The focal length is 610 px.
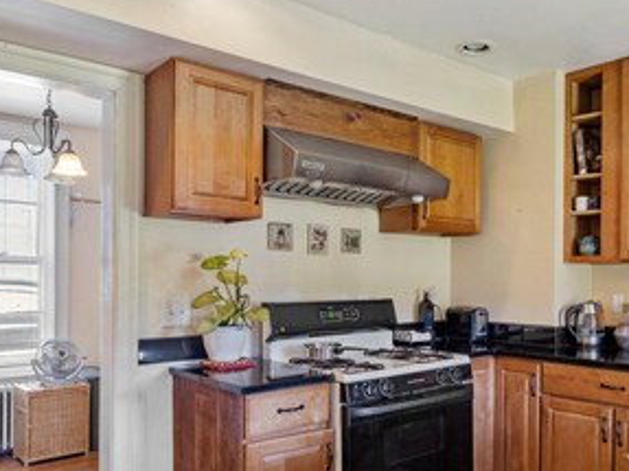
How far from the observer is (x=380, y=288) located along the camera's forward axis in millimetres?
3492

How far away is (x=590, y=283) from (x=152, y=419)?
2394 millimetres

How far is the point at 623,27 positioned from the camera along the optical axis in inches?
103

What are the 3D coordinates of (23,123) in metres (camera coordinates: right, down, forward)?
(-2.06, -0.80, 5.16)

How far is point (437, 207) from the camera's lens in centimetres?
336

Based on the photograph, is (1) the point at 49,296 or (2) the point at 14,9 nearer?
(2) the point at 14,9

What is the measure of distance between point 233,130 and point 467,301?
5.76 ft

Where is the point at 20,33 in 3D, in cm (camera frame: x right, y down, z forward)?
(-98, -69, 247)

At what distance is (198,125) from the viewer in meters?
2.62

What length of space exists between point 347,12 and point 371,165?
0.66 meters

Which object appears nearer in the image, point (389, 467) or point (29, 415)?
point (389, 467)

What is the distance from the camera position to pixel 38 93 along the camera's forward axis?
4.53 metres

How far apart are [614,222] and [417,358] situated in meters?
1.26

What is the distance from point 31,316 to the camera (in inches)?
206

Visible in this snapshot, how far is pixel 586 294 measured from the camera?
3304mm

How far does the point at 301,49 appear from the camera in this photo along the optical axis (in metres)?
2.69

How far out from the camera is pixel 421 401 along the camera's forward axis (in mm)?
2617

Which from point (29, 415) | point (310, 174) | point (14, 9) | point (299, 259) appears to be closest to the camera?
point (14, 9)

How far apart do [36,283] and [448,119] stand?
11.7 feet

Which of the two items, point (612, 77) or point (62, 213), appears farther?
point (62, 213)

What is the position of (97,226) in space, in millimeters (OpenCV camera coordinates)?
(-1650, -46, 5372)

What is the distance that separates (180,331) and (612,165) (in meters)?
2.27

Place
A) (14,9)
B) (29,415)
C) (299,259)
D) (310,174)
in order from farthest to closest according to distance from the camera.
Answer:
(29,415), (299,259), (310,174), (14,9)
